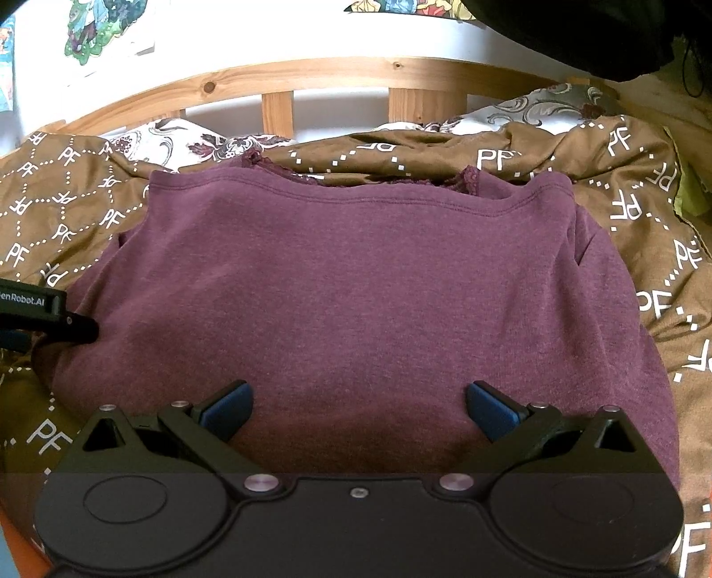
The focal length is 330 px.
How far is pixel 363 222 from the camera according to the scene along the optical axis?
0.756 ft

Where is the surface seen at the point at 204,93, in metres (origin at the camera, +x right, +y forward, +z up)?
(-0.236, 0.387, 0.319)

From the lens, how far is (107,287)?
0.630 ft

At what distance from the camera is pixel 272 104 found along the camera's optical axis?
0.409m

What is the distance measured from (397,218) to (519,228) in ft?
0.279

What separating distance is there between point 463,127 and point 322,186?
20.9cm

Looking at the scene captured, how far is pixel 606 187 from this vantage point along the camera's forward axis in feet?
0.660

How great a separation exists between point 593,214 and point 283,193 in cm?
24.4

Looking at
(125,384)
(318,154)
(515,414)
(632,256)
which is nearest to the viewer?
(515,414)

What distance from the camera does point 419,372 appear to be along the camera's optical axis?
0.504 feet

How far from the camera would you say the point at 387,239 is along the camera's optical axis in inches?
8.60

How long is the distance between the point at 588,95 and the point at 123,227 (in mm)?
565

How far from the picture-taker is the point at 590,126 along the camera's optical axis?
0.202 meters

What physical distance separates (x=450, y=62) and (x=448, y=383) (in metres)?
0.451

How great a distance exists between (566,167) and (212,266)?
0.277 meters

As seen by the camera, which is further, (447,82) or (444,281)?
(447,82)

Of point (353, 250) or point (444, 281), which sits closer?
point (444, 281)

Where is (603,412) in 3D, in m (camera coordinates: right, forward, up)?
(0.071, 0.075, -0.032)

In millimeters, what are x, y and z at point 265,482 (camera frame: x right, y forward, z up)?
(-19, 56, -34)

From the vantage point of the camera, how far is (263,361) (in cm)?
15.7

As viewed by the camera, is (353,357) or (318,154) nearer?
(353,357)

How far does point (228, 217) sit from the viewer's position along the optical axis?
0.231 metres

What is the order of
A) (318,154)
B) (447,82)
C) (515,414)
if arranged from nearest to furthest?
(515,414) < (318,154) < (447,82)
